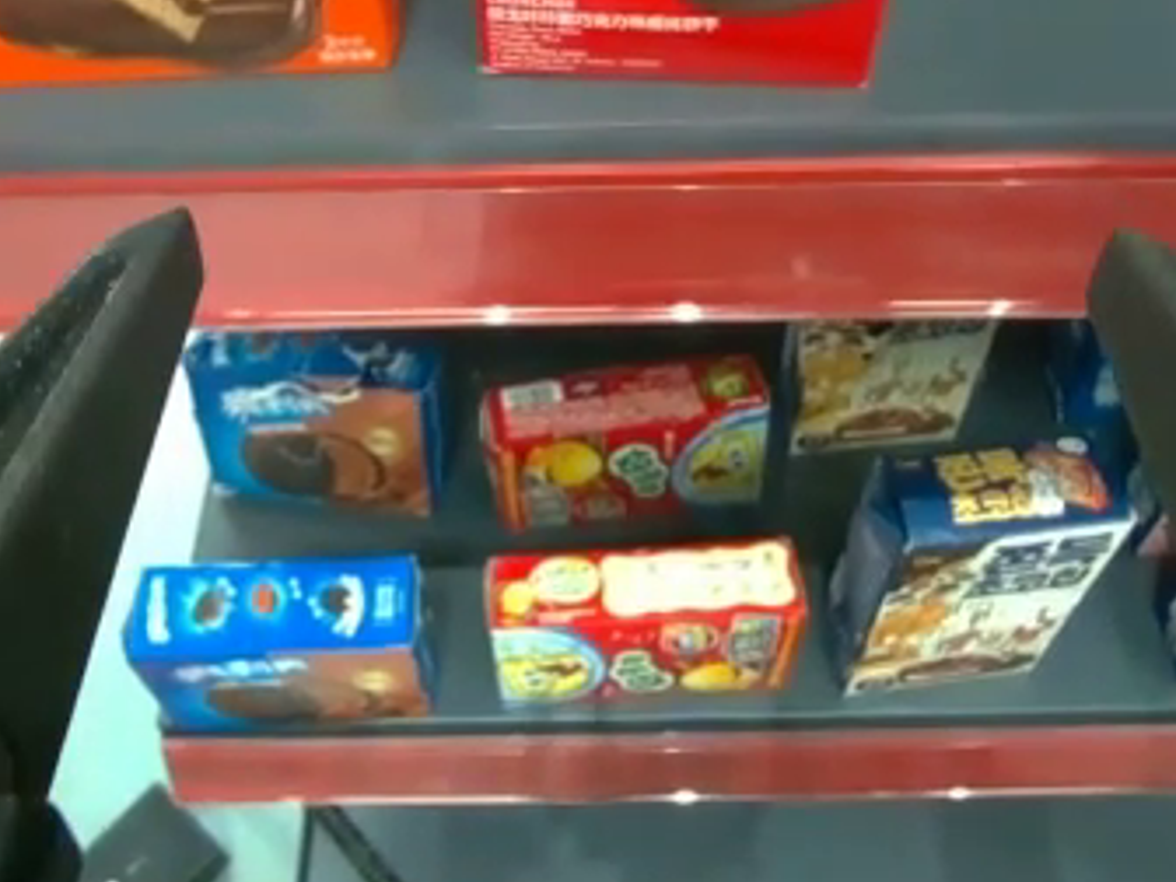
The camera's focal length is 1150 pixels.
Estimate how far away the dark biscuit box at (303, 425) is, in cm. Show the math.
Physical span ≈ 13.9 cm
Edges: (201, 425), (442, 425)
Span in the image = 442 − 201 = 241 px
Depth = focal length × physical span / span in the image = 1150 × 13.9 / 241 = 66.3 cm
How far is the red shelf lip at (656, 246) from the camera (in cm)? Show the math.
Physical span ≈ 3.9 cm
Edges: (655, 166), (658, 317)
Span in the image = √((658 − 655)² + (317 − 166)²) = 151 px
Depth = focal length × physical span / span in the image = 1150 × 3.9 / 151 = 29.7 cm
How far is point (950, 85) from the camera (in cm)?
29.0
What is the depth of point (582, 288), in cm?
29.0
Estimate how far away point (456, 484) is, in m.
0.67
